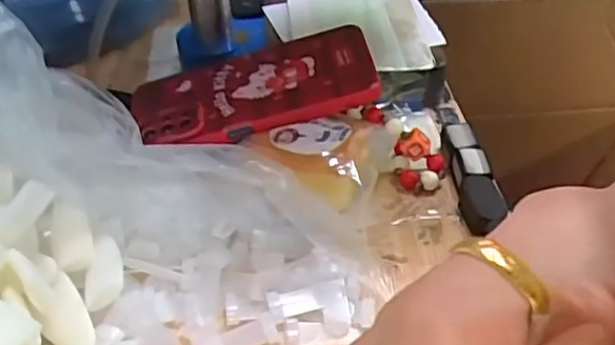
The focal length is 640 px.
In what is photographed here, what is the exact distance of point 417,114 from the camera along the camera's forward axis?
0.452 metres

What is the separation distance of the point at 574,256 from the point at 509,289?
0.020 metres

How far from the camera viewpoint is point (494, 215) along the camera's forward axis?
1.176ft

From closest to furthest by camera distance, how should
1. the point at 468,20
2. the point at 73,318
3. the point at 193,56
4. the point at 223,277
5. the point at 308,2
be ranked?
the point at 73,318 < the point at 223,277 < the point at 193,56 < the point at 308,2 < the point at 468,20

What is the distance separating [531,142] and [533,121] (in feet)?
0.126

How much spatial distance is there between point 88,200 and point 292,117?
0.424 feet

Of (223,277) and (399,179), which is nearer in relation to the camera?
(223,277)

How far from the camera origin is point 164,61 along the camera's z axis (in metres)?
0.507

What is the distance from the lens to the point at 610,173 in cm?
101.4

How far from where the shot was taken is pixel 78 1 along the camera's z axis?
0.478 m

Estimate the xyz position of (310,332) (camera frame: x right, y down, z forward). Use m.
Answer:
(0.001, 0.081, 0.324)

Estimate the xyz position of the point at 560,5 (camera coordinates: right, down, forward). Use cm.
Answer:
(32.7, -21.5, 83.1)

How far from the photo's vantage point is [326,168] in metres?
0.369

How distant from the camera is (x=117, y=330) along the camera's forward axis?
312 millimetres

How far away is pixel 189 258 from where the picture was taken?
35.2 centimetres

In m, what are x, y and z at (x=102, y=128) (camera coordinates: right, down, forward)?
(-0.109, -0.023, 0.342)

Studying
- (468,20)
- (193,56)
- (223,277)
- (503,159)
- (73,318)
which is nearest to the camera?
(73,318)

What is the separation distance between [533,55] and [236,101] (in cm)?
58.0

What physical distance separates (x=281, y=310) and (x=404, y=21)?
0.255m

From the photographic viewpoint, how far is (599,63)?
91.3 cm

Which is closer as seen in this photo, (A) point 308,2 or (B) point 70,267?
(B) point 70,267

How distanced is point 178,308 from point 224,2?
0.764ft

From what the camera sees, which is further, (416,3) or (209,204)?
(416,3)
